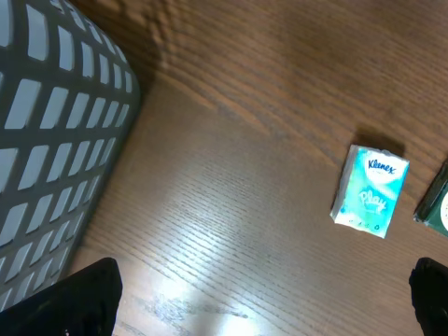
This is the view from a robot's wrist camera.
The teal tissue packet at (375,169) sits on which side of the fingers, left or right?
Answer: right
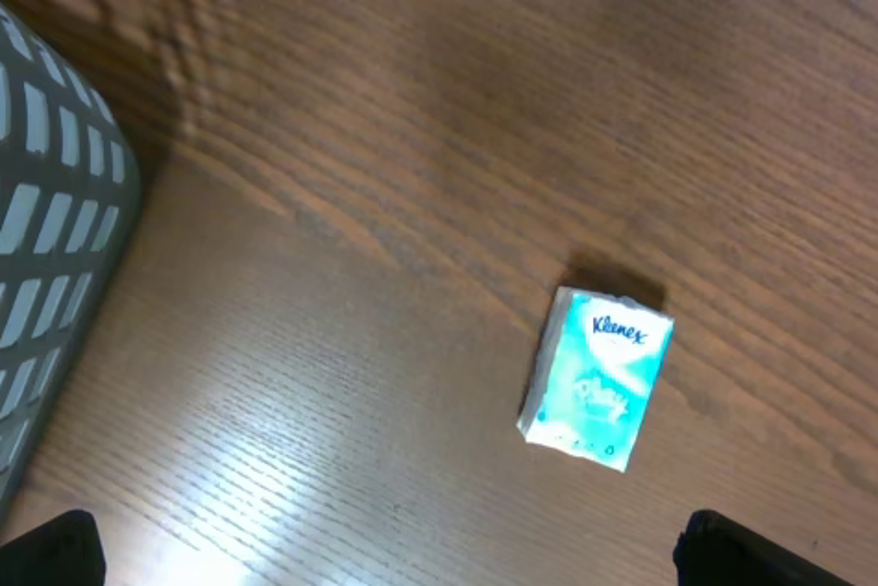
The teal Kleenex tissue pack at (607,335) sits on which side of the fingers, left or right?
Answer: right
